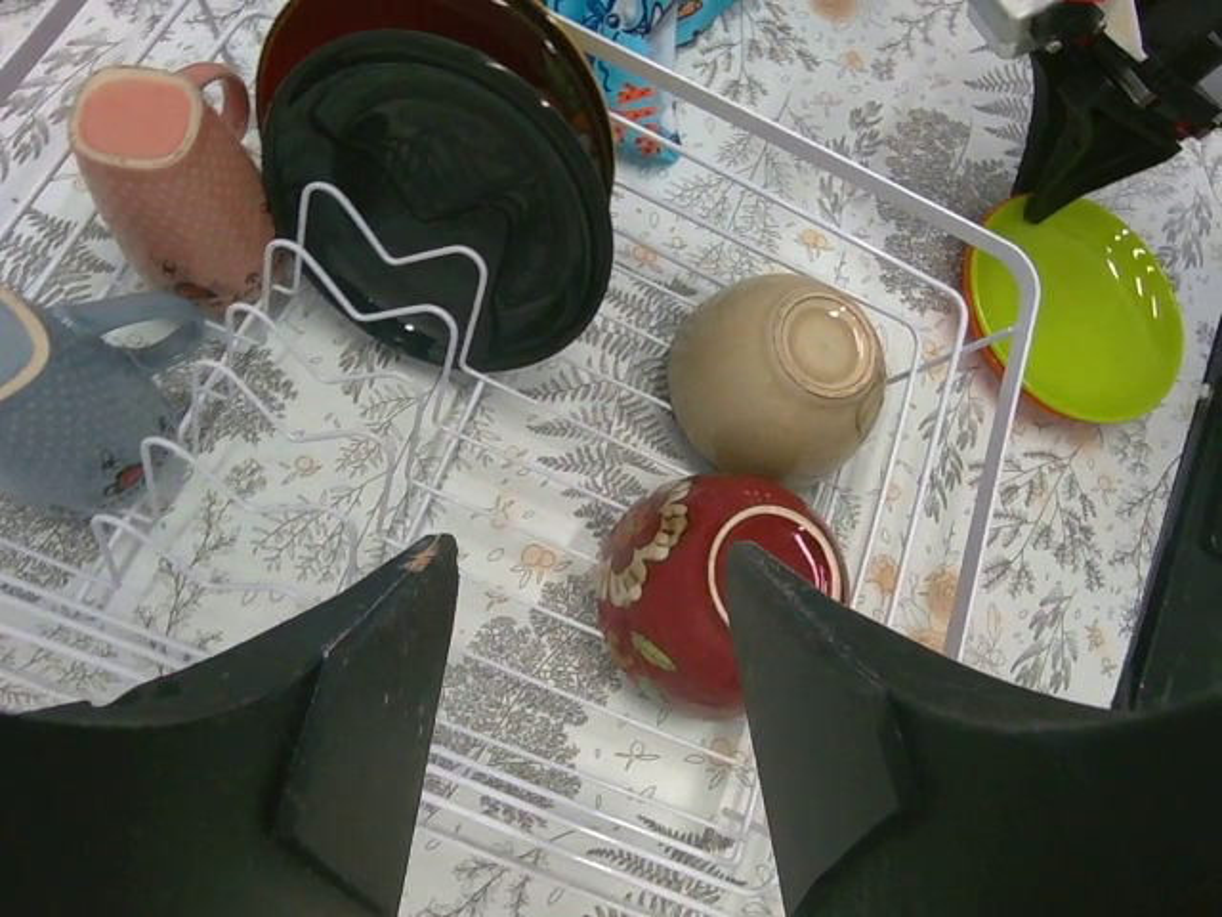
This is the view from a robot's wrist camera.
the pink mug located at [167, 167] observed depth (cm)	26.3
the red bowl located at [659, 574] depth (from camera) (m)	0.305
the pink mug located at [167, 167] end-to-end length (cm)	9.0
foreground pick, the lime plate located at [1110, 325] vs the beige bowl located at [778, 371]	beige bowl
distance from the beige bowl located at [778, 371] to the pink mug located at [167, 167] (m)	0.253
